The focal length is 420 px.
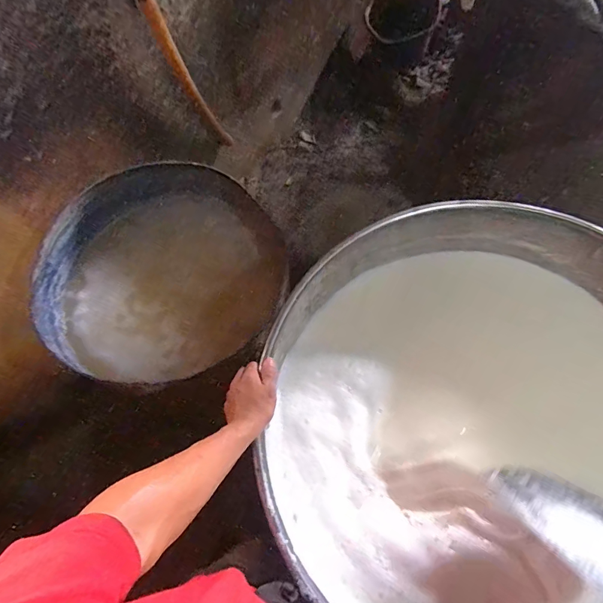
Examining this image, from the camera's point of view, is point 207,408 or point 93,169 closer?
point 207,408

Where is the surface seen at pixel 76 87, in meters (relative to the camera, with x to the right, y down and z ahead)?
(-0.566, -0.531, 1.102)

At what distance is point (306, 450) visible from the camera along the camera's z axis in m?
0.71

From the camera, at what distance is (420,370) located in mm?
783

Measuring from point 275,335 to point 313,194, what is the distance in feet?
4.23

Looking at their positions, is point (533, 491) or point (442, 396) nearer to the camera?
point (533, 491)

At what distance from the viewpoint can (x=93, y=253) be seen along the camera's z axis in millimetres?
1059

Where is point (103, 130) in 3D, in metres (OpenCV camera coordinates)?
(-0.563, -0.477, 1.232)

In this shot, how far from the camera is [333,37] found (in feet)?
6.69

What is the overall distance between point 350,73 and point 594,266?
1718 mm

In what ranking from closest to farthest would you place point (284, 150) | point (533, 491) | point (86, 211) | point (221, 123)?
1. point (533, 491)
2. point (86, 211)
3. point (221, 123)
4. point (284, 150)

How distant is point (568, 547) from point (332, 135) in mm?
1903

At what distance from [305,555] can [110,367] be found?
24.10 inches

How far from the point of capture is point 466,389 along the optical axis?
79.1cm

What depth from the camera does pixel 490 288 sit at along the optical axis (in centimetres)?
87.7

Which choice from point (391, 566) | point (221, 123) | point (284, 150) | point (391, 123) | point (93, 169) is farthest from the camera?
point (391, 123)

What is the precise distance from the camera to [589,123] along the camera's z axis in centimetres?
107.9

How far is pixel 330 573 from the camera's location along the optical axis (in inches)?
23.97

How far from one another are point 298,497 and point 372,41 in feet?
6.94

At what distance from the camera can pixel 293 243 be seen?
1.78 metres

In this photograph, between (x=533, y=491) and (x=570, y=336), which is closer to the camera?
(x=533, y=491)

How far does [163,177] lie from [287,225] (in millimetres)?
754

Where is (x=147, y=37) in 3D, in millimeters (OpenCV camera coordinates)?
(-406, -685, 1165)
